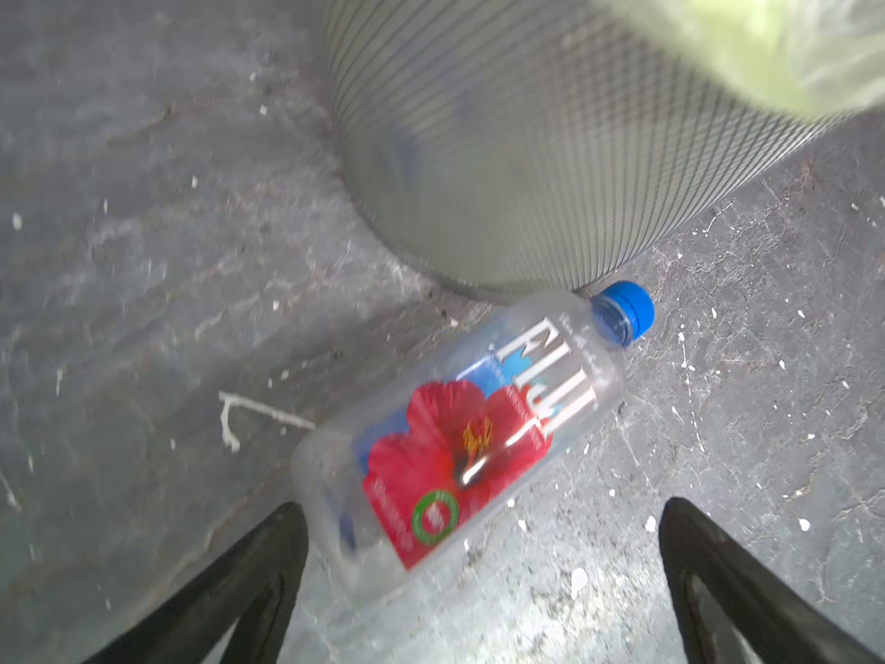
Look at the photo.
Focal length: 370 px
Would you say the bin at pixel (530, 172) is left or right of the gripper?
Right
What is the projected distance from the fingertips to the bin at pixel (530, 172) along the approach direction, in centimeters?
~7.0 centimeters
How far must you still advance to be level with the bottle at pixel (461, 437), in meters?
~0.037 meters
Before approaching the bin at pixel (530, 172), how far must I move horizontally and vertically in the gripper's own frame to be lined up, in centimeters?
1.5 centimeters right / 7.3 centimeters up
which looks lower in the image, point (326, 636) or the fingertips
Point (326, 636)
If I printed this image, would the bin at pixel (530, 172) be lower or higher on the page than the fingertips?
Higher
